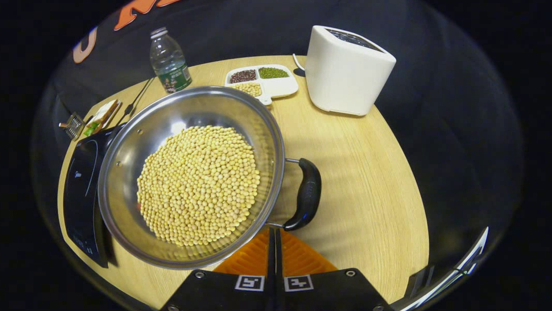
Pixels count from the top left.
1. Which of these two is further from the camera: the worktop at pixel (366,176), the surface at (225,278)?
Farther: the worktop at pixel (366,176)
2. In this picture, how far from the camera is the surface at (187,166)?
Around 19.5 cm.
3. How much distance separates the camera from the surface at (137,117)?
That's 18.5 cm.
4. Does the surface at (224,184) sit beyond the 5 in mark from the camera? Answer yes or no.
yes
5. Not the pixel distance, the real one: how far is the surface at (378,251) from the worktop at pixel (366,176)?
They're about 10.8 cm apart.
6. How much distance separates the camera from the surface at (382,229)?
15.5 cm, roughly.
